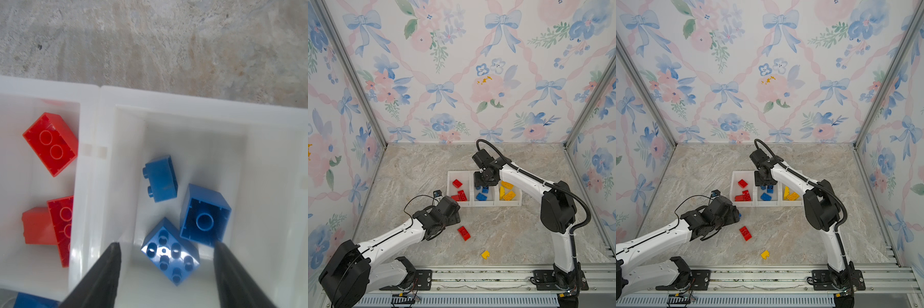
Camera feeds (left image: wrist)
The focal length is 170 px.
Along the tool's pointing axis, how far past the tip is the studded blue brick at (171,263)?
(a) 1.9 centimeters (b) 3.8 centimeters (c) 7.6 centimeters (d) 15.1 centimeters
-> b
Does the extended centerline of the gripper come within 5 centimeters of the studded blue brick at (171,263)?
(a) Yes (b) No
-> b
